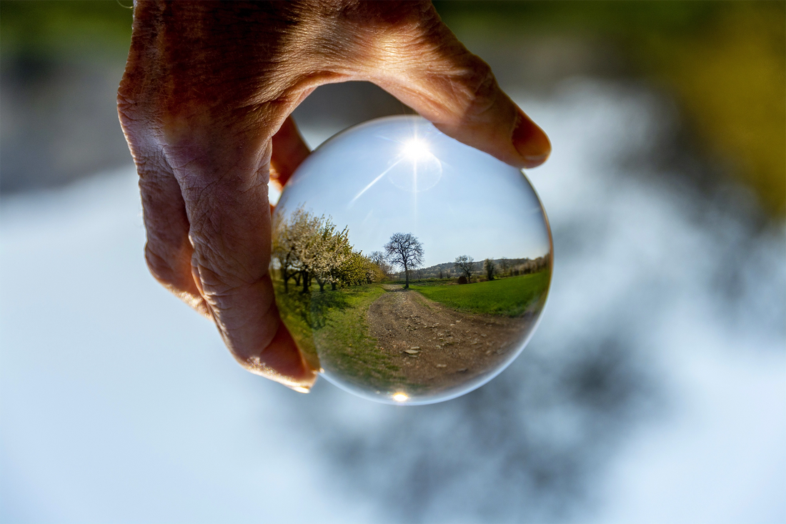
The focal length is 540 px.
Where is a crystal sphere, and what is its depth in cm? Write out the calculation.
Pixel: (409, 262)
Endpoints: (313, 154), (504, 368)
Span in the image = √((504 - 313)² + (368 - 154)²) = 287 px
Physical span ≈ 8.0 cm
Depth = focal length · physical span / span in the image = 540 · 8.0 / 287 = 15.1 cm
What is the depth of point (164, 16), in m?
0.143
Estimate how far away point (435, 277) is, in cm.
14.0
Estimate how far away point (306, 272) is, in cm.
15.5
